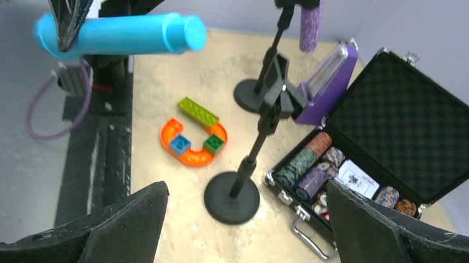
Input: How far are you from the orange toy at (195, 156)? Measure from the fingertips. (Unit: millimeters) Roughly is fine. Spell it out.
Output: four hundred fifteen millimetres
